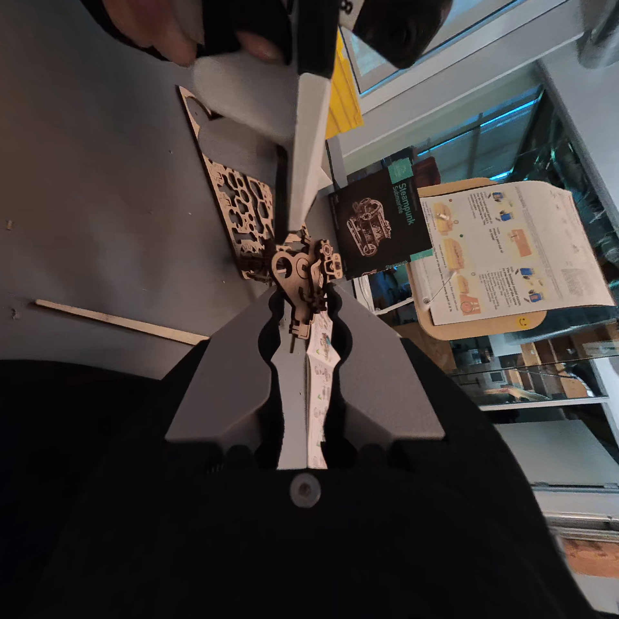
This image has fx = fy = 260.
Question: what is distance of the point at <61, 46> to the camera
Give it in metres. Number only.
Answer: 0.138

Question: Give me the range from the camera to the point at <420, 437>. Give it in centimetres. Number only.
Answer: 6.3

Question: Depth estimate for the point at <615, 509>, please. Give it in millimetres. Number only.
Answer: 2769

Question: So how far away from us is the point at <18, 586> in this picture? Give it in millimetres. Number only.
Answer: 73

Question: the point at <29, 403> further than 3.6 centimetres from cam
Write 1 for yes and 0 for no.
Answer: 1

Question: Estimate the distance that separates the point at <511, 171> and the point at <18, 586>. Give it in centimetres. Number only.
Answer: 604.3

